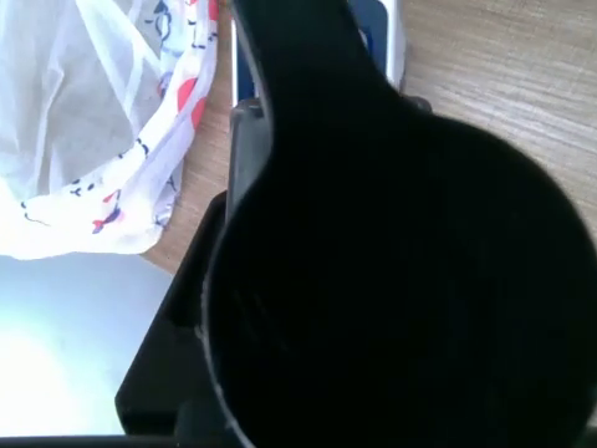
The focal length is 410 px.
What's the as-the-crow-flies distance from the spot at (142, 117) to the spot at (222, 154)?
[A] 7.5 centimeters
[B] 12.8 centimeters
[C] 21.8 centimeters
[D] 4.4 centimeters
[A] 7.5 centimeters
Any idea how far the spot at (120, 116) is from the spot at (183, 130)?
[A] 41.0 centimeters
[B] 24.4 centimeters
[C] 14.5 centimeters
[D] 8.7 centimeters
[D] 8.7 centimeters
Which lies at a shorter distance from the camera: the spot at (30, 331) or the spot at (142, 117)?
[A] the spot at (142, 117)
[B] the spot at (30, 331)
[A] the spot at (142, 117)
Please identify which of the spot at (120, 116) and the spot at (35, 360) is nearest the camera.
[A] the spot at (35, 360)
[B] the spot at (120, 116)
[B] the spot at (120, 116)
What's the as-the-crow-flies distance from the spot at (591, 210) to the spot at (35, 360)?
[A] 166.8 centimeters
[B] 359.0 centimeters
[A] 166.8 centimeters
